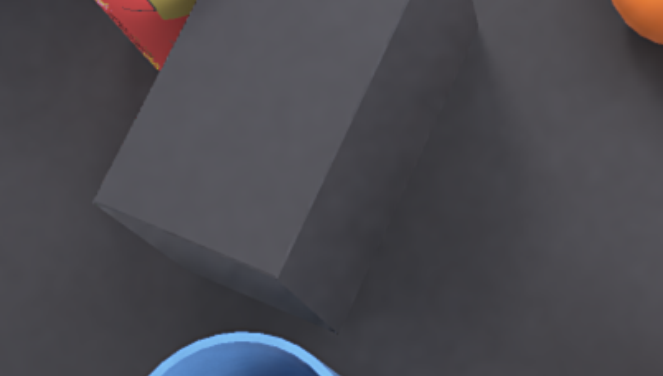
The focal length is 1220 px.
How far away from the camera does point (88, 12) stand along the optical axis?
561mm

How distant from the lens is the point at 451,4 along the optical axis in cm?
46.8

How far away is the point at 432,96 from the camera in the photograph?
492 mm

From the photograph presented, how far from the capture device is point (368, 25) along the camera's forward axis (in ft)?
1.38

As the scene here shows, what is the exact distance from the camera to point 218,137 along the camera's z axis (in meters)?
0.42
